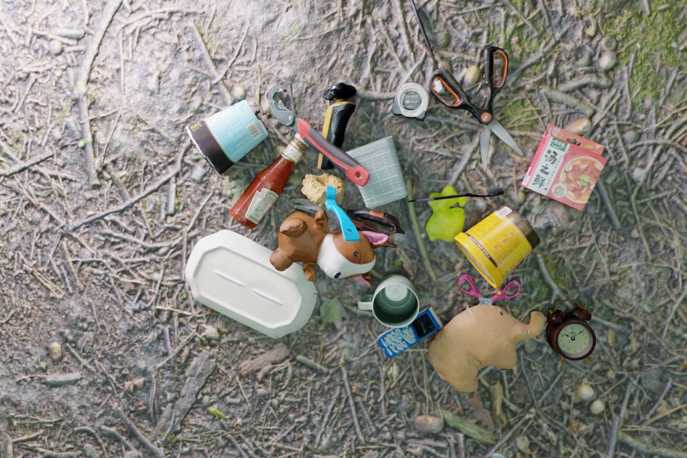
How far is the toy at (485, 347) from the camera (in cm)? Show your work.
Edges: (441, 379), (541, 312)
True span across the view ≈ 22.4 cm
Span in the image = sqrt((541 - 441)^2 + (379 - 312)^2) = 120 px
Focal length ≈ 620 px
Depth = focal length * true span / span in the image = 620 * 22.4 / 120 = 115.7 cm
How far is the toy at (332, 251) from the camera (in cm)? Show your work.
Edges: (278, 231), (374, 264)
True span across the view ≈ 18.7 cm
Span in the image = sqrt((374 - 278)^2 + (264 - 231)^2) = 102 px
Depth = focal length * true span / span in the image = 620 * 18.7 / 102 = 113.7 cm
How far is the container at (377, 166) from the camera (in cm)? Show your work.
Edges: (369, 143), (388, 203)
True span across the view ≈ 11.6 cm
Span in the image = sqrt((388 - 369)^2 + (203 - 143)^2) = 63 px
Depth = focal length * true span / span in the image = 620 * 11.6 / 63 = 114.2 cm
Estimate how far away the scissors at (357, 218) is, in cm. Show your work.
Edges: (292, 206), (400, 227)
True span across the view ≈ 20.7 cm
Span in the image = sqrt((400 - 292)^2 + (227 - 206)^2) = 110 px
Depth = focal length * true span / span in the image = 620 * 20.7 / 110 = 116.7 cm
